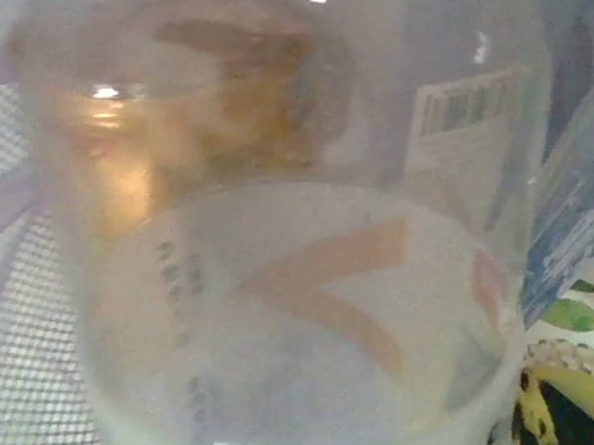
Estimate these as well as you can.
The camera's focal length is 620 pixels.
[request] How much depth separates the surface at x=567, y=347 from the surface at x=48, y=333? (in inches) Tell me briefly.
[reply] Looks like 2.3 inches.
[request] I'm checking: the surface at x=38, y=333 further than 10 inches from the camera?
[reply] No.
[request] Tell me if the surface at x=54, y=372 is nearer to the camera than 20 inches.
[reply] Yes.
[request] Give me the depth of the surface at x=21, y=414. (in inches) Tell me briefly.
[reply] Maybe 7.0 inches.
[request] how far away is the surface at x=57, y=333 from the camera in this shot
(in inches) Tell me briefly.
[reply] About 7.4 inches.
